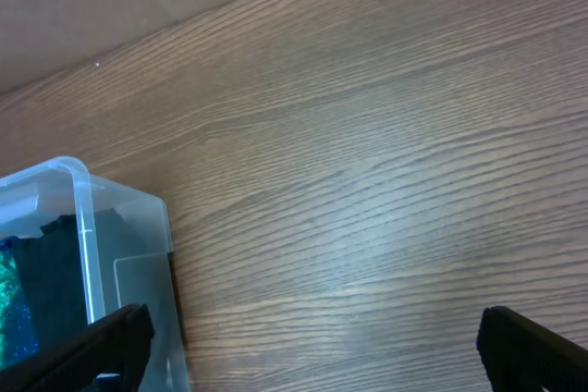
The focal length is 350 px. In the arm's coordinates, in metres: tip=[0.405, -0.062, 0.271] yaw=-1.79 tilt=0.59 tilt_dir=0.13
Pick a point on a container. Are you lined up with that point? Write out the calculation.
Container: pixel (52, 191)
Going straight down, the gripper lands at: (377, 262)
Error right in the picture: about -0.312 m
Error up in the picture: about 0.069 m
Picture right, in the arm's axes = (cos(yaw), sin(yaw)) = (cos(-1.79), sin(-1.79)) = (-0.217, -0.976)
Picture up, in the arm's axes = (-sin(yaw), cos(yaw)) = (0.976, -0.217)
Move = error right * picture right + error up * picture up = -0.312 * (-0.217, -0.976) + 0.069 * (0.976, -0.217) = (0.135, 0.290) m
Target = tip + move = (0.405, -0.062) + (0.135, 0.290) = (0.540, 0.228) m
Distance to move = sqrt(0.135^2 + 0.290^2) = 0.320 m
Lined up (within 0.02 m)? 0.320 >= 0.02, so no
